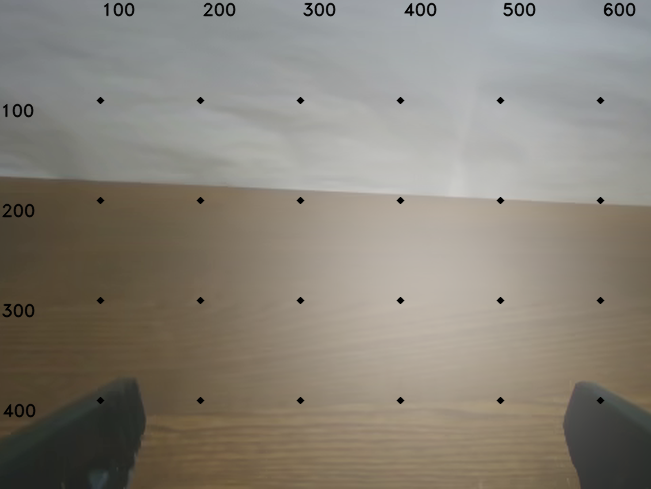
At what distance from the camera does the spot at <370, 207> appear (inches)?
24.3

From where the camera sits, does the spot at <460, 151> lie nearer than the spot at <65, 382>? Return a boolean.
False

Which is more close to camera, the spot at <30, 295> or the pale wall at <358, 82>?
spot at <30, 295>

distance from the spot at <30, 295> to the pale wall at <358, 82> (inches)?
17.2

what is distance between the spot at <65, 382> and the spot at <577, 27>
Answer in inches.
26.9

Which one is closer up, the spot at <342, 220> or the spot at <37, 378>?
spot at <37, 378>

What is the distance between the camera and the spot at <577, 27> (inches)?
22.0

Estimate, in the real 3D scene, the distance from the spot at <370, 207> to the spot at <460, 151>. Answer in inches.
6.3

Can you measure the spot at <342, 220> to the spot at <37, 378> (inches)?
14.2

